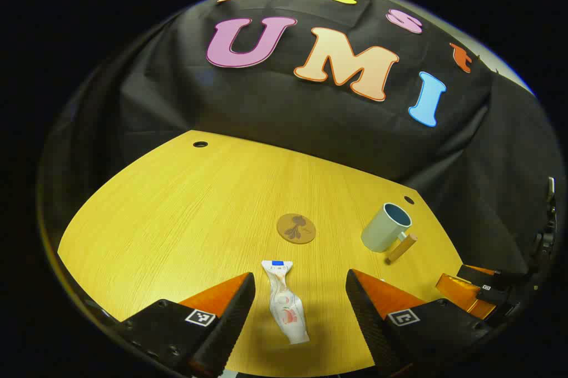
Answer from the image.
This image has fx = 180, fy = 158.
Relative to the round coaster @ (295, 228), the white toothpaste tube @ (286, 303) is, in the camera's directions, 0.8 cm left, 9.3 cm down and 14.1 cm back.
Carrying the cup to the round coaster @ (295, 228) means a horizontal move to the left in the frame.
the depth move for the cup to reach the white toothpaste tube, relative to the camera, is closer
The answer for where the cup is vertically in the image relative to the white toothpaste tube is up.
